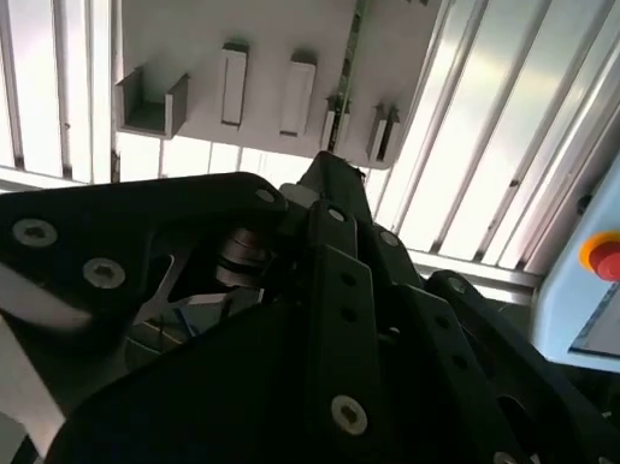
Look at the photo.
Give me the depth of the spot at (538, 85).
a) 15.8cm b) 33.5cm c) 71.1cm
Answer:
b) 33.5cm
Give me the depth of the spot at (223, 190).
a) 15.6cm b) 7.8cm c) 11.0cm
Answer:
c) 11.0cm
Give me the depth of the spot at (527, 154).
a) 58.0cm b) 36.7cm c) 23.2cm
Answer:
b) 36.7cm
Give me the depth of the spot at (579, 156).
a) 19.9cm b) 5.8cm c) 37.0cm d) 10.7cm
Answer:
c) 37.0cm
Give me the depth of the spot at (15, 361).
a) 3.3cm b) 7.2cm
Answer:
b) 7.2cm
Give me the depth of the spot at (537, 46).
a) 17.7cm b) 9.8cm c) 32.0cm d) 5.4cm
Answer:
c) 32.0cm
